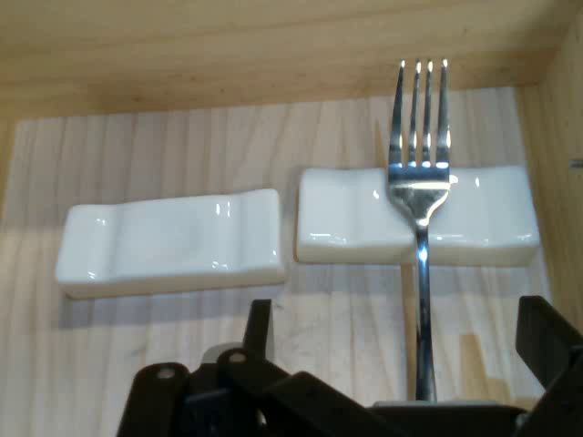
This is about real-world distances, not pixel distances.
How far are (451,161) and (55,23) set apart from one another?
194 mm

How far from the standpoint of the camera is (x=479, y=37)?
0.25 m

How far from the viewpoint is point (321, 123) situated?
0.29 metres

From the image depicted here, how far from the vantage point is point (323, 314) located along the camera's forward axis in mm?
253

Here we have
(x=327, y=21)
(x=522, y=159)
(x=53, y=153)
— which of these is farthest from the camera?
(x=53, y=153)

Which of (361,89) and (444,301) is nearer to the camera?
(444,301)

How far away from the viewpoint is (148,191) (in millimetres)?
288

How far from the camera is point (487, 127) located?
0.922ft

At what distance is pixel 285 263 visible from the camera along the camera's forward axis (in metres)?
0.25

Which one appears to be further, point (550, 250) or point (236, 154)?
point (236, 154)

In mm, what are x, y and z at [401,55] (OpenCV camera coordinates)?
(52, -77, 263)

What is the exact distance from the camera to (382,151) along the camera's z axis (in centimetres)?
28.0

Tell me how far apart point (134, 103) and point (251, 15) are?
0.09 metres

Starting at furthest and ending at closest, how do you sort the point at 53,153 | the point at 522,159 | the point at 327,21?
the point at 53,153
the point at 522,159
the point at 327,21

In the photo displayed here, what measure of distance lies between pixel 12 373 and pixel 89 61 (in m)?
0.15

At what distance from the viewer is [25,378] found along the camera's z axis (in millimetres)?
259

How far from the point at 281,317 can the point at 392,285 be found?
0.05m

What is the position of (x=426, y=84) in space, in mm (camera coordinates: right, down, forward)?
(61, -61, 252)

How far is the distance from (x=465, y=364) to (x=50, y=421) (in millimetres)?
186

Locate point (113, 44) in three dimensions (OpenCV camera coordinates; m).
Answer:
(-0.082, -0.080, 0.255)

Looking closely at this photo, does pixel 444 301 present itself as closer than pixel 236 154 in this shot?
Yes

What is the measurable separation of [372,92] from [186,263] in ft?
0.43

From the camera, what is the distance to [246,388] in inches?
4.57
